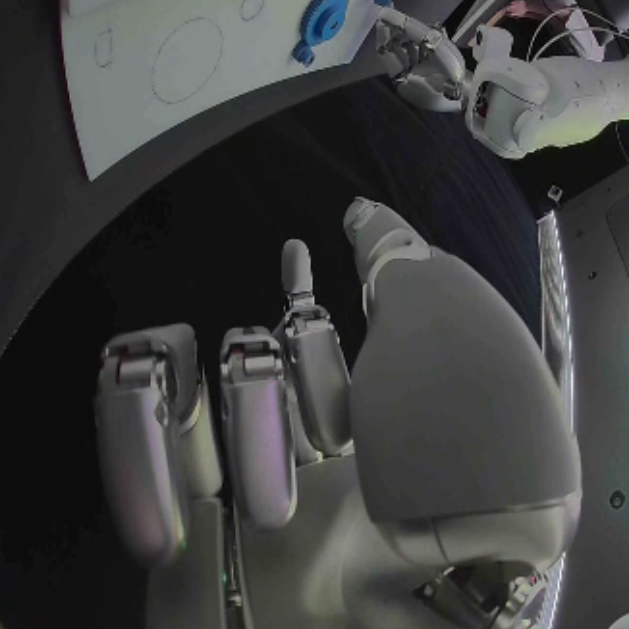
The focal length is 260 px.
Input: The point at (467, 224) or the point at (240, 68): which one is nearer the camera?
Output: the point at (240, 68)
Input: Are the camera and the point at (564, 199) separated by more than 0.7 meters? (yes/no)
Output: yes
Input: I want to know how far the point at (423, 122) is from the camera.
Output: approximately 1.069 meters
